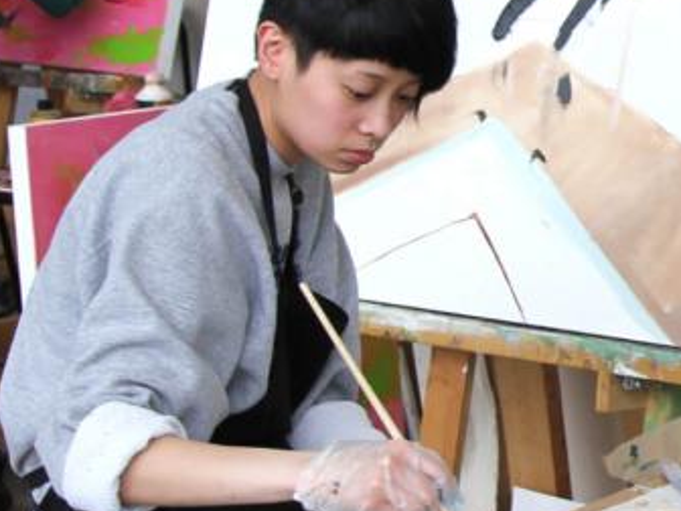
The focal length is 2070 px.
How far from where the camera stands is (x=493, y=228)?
117 inches

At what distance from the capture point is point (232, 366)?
2.05 meters

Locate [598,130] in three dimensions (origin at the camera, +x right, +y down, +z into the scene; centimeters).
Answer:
(37, -18, 293)

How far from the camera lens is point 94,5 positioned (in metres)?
4.31

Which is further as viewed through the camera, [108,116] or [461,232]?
[461,232]

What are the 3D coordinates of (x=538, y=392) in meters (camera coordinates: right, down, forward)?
(0.28, 0.20, 2.96)

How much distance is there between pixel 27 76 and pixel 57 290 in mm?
2469

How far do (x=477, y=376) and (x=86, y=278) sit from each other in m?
1.37

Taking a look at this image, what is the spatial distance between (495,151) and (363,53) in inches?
40.0

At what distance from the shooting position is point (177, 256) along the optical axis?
6.34ft

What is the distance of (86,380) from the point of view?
1884mm

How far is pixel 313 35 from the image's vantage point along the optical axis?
205 cm

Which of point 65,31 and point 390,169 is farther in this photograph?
point 65,31

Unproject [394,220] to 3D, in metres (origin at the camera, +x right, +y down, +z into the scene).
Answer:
(0.08, -0.05, 3.09)

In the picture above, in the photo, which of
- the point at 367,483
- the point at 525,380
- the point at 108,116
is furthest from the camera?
the point at 525,380

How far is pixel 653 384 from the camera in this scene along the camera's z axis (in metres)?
2.90

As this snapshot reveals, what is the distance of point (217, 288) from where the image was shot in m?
1.97

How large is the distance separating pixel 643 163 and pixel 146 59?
1560mm

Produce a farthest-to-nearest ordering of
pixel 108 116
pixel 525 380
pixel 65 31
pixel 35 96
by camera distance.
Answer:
pixel 35 96 → pixel 65 31 → pixel 525 380 → pixel 108 116

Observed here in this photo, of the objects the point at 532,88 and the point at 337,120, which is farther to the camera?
the point at 532,88

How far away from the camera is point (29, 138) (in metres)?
2.25

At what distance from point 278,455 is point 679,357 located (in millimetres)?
1111

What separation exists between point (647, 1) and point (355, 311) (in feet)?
2.77
